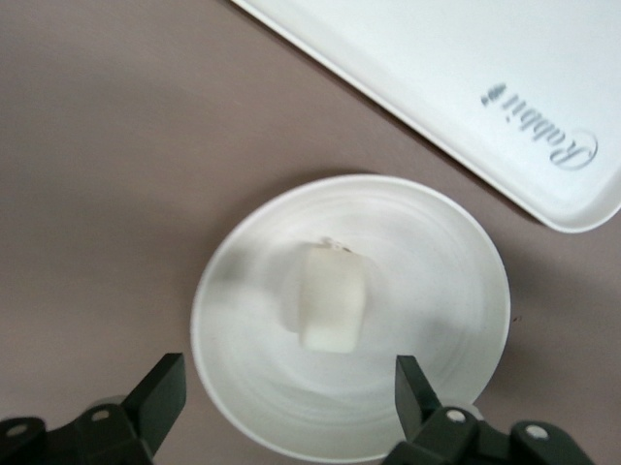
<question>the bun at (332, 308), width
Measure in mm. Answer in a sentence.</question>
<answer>The bun at (332, 308) is roughly 42 mm across.</answer>
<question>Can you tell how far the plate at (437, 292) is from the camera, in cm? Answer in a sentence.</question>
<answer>The distance between the lens and the plate at (437, 292) is 25.6 cm.</answer>
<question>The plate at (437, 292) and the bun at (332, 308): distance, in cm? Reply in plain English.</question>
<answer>Straight-line distance, the plate at (437, 292) to the bun at (332, 308): 7.7 cm.</answer>
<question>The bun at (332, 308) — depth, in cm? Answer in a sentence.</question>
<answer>Relative to the camera, the bun at (332, 308) sits at a depth of 23.0 cm.</answer>
